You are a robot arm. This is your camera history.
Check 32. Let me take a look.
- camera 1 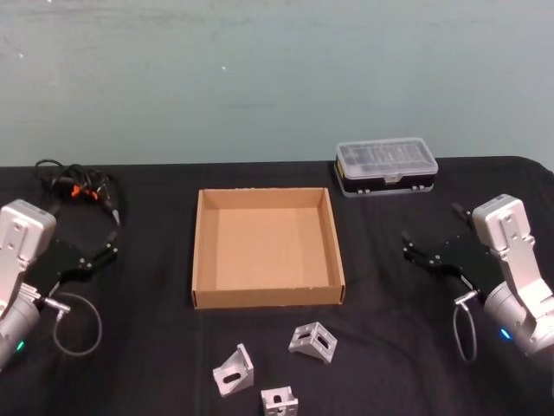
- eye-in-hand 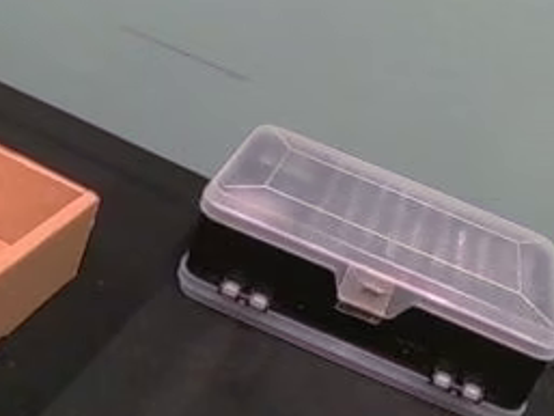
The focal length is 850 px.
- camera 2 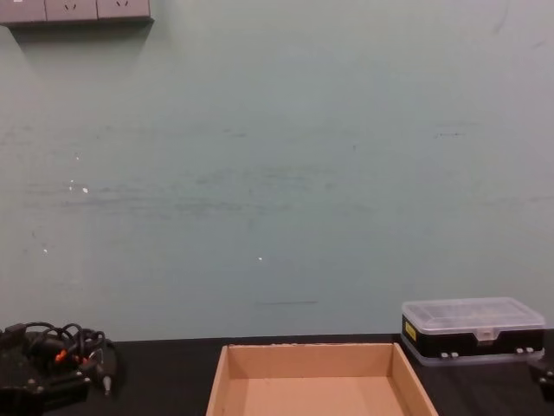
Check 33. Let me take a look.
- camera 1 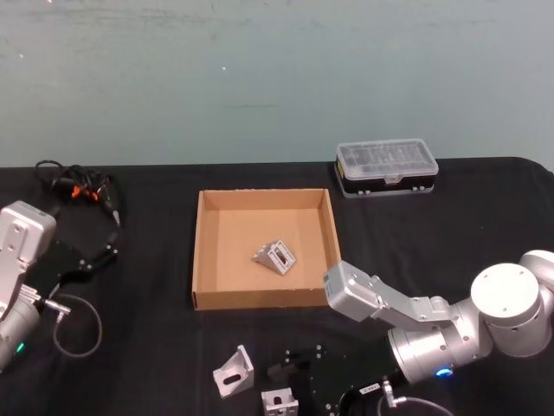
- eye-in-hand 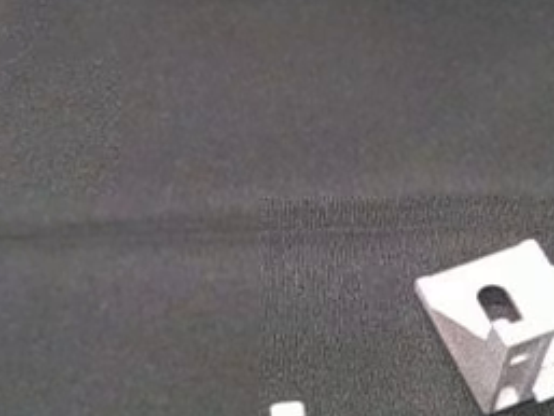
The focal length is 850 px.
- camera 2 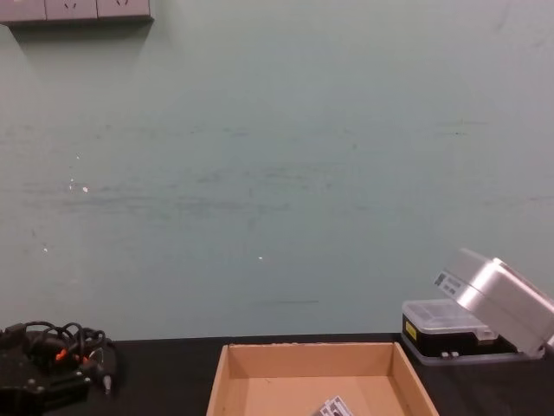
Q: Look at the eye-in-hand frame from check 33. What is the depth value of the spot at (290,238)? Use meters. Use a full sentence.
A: Seen from the camera, the spot at (290,238) lies at a depth of 0.247 metres.
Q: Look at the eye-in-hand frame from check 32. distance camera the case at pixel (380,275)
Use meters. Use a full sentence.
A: In camera coordinates, the case at pixel (380,275) has a depth of 0.340 metres.
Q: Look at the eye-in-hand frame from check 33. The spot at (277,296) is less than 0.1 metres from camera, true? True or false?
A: False
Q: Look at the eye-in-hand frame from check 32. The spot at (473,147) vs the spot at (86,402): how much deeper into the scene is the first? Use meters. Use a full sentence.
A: The additional distance from the camera to the spot at (473,147), beyond the spot at (86,402), is 0.381 metres.
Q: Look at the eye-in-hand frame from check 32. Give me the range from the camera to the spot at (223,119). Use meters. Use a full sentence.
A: The spot at (223,119) sits 0.737 metres from the camera.
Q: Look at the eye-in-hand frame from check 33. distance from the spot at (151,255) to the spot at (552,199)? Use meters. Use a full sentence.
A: distance from the spot at (151,255) to the spot at (552,199) is roughly 0.118 metres
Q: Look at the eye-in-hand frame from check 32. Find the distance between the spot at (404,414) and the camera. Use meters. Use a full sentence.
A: The spot at (404,414) has a depth from the camera of 0.345 metres.
